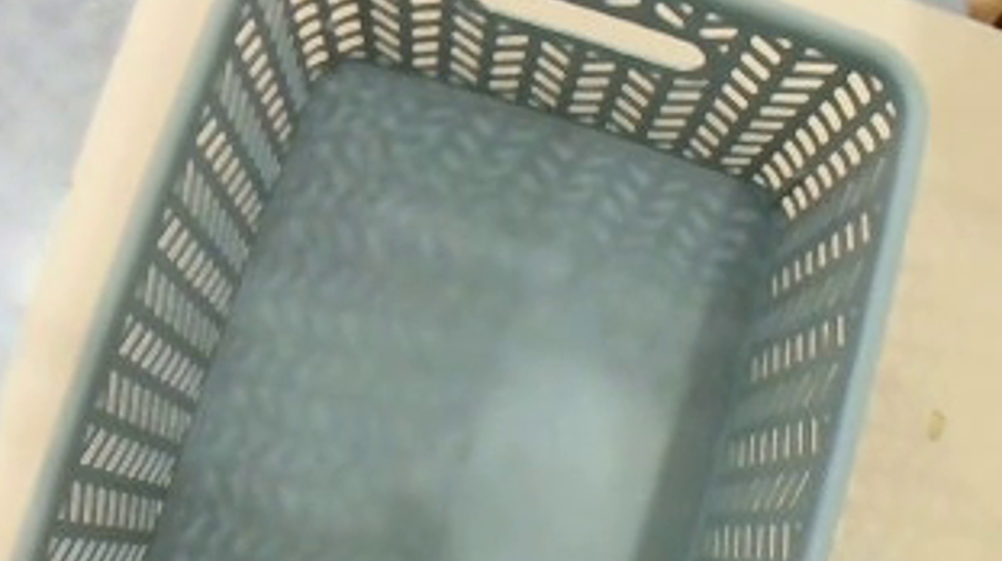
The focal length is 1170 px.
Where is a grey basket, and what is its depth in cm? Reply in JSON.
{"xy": [475, 153], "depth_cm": 46.5}
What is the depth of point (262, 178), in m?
0.436
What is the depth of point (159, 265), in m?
0.353
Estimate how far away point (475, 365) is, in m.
0.455
